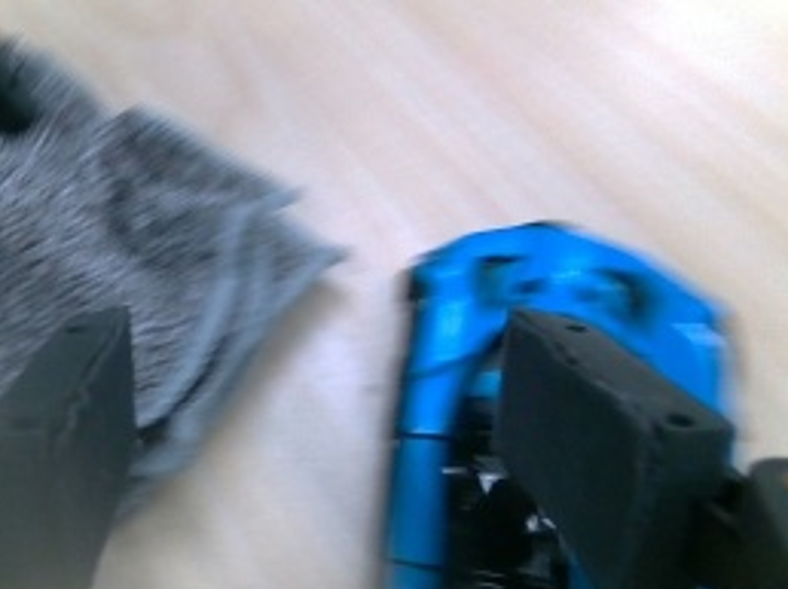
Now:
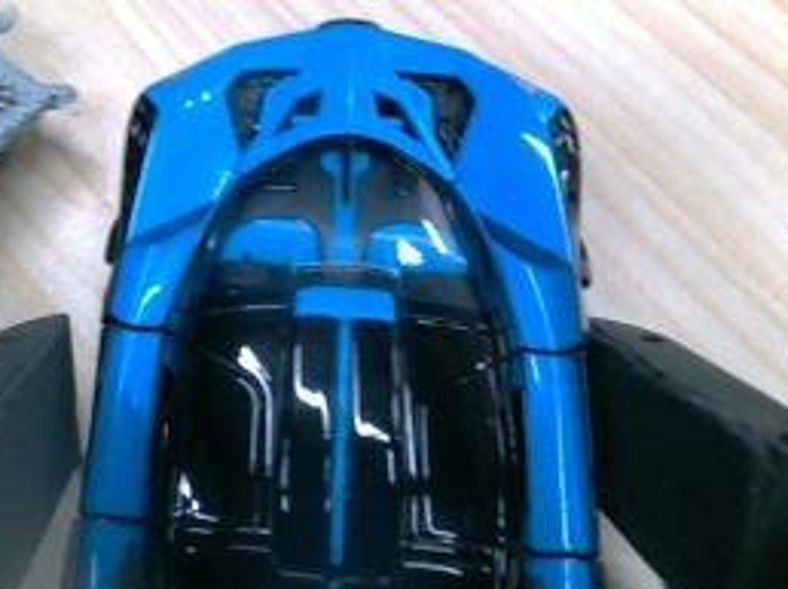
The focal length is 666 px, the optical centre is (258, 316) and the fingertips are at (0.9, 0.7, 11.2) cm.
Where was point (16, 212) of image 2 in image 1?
[299, 336]
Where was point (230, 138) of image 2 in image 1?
[473, 305]
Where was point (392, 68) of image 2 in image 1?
[593, 264]
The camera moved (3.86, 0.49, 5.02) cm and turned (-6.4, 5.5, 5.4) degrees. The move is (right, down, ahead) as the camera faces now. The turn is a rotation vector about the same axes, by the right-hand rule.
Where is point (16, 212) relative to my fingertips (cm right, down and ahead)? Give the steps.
In image 1: (299, 336)
Lens distortion: small
Corrected for the turn = (299, 336) rotated by (6.4, -5.5, -5.4) degrees = (233, 261)
Disparity in x = 233 - 16 = 217 px
Pixels from centre = 233 - 258 = -25 px
Depth = (focal length * move right - pixels from centre * move ahead) / disparity = (666 * 3.86 - (-25) * 5.02) / 217 = (2570.76 - (-125.5)) / 217 = 2696.26 / 217 = 12.4 cm
Right of the camera = (x - centre x) * depth / focal length = (16 - 258) * 12.4 / 666 = -4.5 cm
Down from the camera = (y - centre y) * depth / focal length = (212 - 316) * 12.4 / 666 = -1.9 cm
From the fingertips = (right, down, depth) - fingertips = (-4.5, -1.9, 12.4) - (0.9, 0.7, 11.2) = (-5.4, -2.6, 1.2) cm
Is that point where the fingertips would close? no
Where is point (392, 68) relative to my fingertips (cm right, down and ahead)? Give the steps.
In image 1: (593, 264)
Lens distortion: small
Corrected for the turn = (593, 264) rotated by (6.4, -5.5, -5.4) degrees = (512, 164)
Disparity in x = 512 - 392 = 120 px
Pixels from centre = 512 - 258 = 254 px
Depth = (focal length * move right - pixels from centre * move ahead) / disparity = (666 * 3.86 - 254 * 5.02) / 120 = (2570.76 - 1275.08) / 120 = 1295.68 / 120 = 10.8 cm
Right of the camera = (x - centre x) * depth / focal length = (392 - 258) * 10.8 / 666 = 2.2 cm
Down from the camera = (y - centre y) * depth / focal length = (68 - 316) * 10.8 / 666 = -4.0 cm
From the fingertips = (right, down, depth) - fingertips = (2.2, -4.0, 10.8) - (0.9, 0.7, 11.2) = (1.3, -4.7, -0.4) cm
Is that point where the fingertips would close? no
